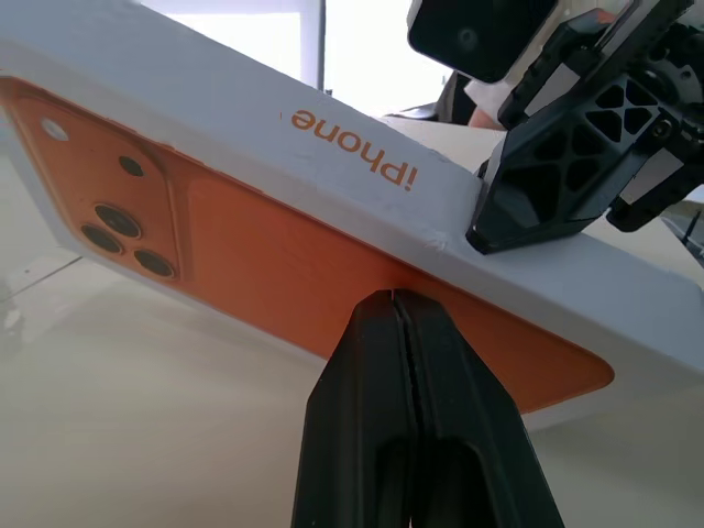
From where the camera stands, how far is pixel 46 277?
0.26m

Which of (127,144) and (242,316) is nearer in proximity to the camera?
(127,144)

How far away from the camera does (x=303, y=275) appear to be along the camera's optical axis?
114 millimetres

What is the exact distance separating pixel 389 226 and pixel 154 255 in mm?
85

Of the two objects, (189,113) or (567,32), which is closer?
(189,113)

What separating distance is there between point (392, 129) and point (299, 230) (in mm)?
31

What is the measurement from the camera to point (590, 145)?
0.09 meters

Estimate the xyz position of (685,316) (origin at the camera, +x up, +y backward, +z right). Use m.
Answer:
(-0.011, -0.098, 0.076)

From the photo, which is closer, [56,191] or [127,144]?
[127,144]

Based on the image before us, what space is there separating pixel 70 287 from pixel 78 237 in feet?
0.42

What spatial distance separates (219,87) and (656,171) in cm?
12.0

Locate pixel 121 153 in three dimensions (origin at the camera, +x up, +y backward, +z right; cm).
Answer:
(2.7, -10.4, -5.6)

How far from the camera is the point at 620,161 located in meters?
0.09

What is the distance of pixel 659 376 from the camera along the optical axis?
99mm

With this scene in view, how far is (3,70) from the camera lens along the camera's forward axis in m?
0.09

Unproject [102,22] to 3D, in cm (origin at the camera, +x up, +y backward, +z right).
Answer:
(5.0, -8.8, -5.1)

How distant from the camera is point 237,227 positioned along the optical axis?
0.359 feet

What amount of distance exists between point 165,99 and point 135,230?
55 millimetres

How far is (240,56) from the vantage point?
9.3 cm

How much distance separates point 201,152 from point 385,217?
4.0 centimetres

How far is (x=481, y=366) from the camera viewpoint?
0.07 metres
